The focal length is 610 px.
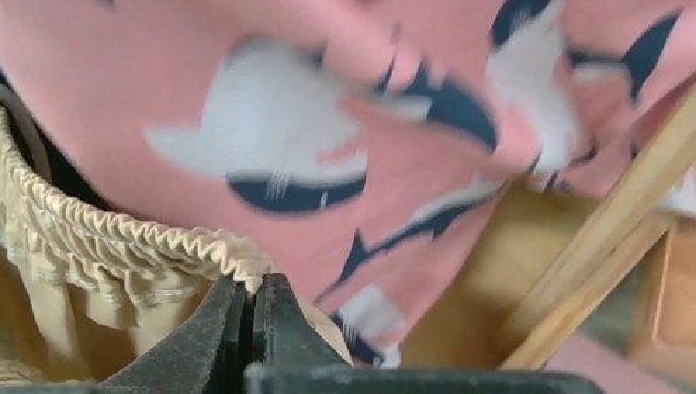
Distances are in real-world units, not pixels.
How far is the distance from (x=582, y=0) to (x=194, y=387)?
24.1 cm

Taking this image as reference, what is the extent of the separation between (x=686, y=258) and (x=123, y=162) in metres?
0.419

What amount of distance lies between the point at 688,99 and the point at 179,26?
17.3cm

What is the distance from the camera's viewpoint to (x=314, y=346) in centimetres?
9.4

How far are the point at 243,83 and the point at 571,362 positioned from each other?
1.175 feet

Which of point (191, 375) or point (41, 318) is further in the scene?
point (41, 318)

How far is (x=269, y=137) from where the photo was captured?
6.91 inches

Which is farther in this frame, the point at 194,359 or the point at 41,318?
the point at 41,318

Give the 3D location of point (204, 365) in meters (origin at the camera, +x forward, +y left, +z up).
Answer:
(0.084, 0.020, -0.024)

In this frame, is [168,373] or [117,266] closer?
[168,373]

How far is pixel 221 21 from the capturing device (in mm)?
126

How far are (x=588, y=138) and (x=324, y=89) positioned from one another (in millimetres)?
153

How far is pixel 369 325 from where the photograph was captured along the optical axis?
0.367 metres

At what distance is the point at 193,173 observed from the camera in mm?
167

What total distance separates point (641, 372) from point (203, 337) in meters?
0.409

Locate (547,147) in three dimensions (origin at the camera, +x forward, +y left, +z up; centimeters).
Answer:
(23.7, -7.3, 1.8)

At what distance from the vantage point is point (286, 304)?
115 millimetres

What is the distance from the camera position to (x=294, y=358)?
8.8cm

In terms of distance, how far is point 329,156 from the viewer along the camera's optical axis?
0.681ft

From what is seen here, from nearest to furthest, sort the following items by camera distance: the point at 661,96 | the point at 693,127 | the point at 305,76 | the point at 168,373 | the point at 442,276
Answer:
the point at 168,373, the point at 305,76, the point at 693,127, the point at 661,96, the point at 442,276

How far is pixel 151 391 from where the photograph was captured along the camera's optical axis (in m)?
0.073

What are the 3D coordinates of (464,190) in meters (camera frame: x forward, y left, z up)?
(0.322, -0.059, 0.003)

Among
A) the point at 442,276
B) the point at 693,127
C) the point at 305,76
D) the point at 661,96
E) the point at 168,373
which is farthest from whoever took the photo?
the point at 442,276
